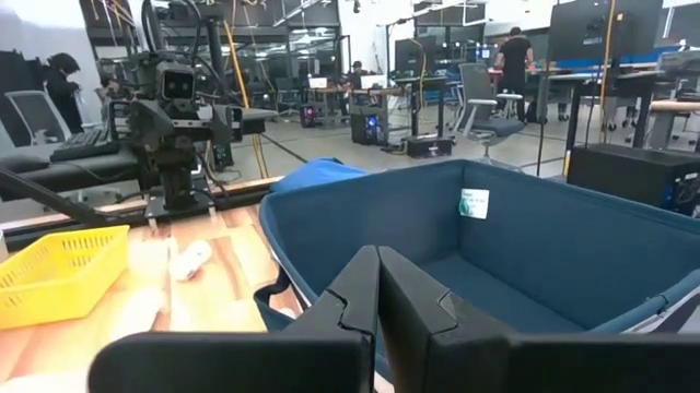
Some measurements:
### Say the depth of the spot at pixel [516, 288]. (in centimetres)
It's roughly 40.2 centimetres from the lens.

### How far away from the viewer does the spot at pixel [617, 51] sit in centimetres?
The spot at pixel [617, 51] sits about 217.9 centimetres away.

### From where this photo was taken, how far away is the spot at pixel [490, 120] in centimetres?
Somewhere near 340.2 centimetres.

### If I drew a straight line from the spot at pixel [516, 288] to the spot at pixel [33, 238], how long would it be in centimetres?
About 75.1 centimetres.

